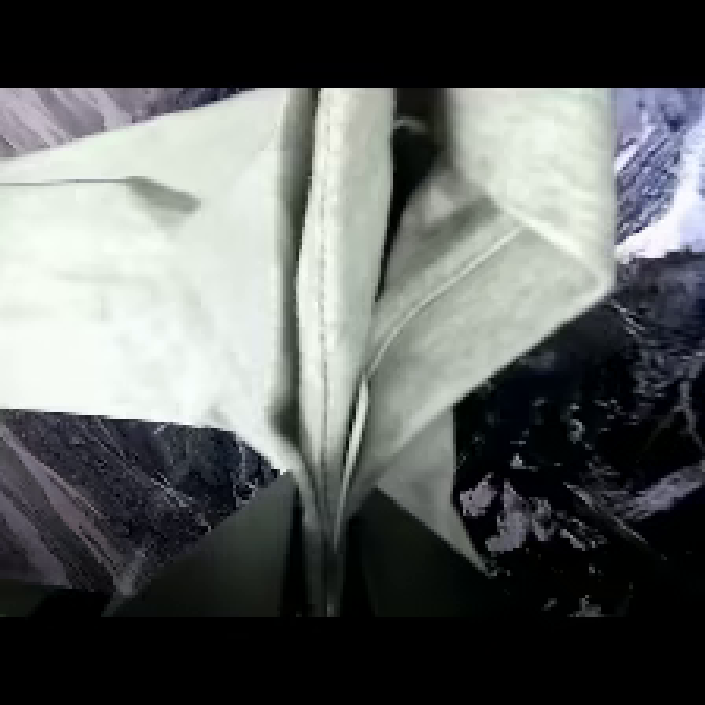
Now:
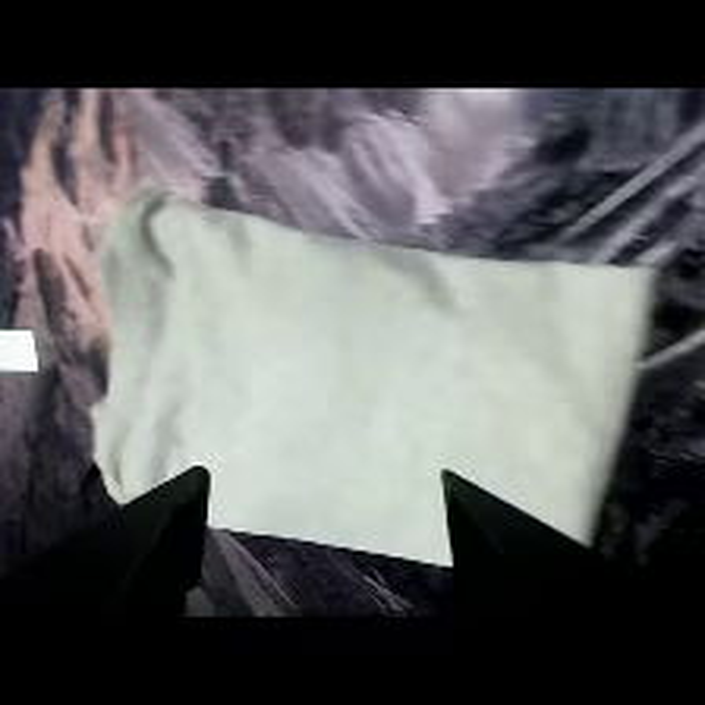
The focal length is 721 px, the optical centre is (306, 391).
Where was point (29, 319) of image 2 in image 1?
out of view
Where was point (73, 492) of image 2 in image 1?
out of view
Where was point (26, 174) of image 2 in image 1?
out of view
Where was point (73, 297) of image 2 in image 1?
out of view
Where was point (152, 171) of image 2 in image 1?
out of view
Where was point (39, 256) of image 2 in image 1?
out of view
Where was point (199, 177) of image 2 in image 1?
out of view
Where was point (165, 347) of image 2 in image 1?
out of view
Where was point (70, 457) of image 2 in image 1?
out of view
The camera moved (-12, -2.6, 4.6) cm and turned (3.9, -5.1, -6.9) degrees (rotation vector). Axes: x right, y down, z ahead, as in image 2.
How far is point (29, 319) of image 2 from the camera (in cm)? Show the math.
Same point in image 1: out of view, so can't triangulate
Estimated depth: about 59.5 cm
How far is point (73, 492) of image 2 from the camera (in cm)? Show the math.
Same point in image 1: out of view, so can't triangulate
Estimated depth: about 62.3 cm
